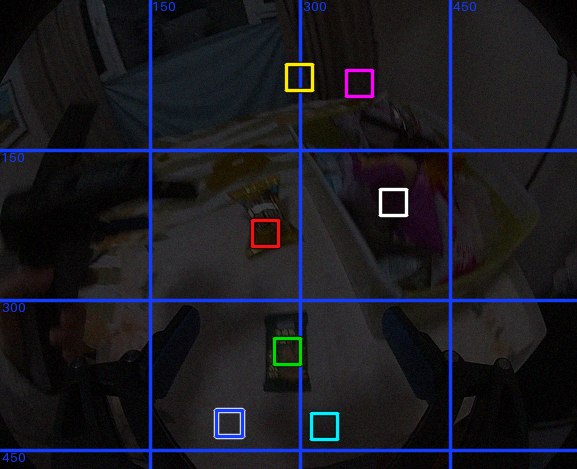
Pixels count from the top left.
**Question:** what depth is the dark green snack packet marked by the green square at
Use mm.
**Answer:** Roughly 218 millimetres.

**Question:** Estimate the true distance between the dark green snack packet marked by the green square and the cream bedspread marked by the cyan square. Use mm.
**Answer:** Looks like 92 millimetres.

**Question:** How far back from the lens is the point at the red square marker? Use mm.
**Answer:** I'd estimate 309 millimetres.

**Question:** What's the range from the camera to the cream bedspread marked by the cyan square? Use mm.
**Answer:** Roughly 162 millimetres.

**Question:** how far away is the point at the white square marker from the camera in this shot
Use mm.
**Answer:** The depth is 183 millimetres.

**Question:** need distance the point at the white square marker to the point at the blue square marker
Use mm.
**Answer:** I get 279 millimetres.

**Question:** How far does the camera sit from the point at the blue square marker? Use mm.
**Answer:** Roughly 176 millimetres from the viewpoint.

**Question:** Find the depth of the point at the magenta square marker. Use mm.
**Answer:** 1074 millimetres, roughly.

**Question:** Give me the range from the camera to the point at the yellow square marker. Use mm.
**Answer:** Approximately 1036 millimetres.

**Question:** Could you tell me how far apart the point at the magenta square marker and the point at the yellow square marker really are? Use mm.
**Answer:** 384 millimetres

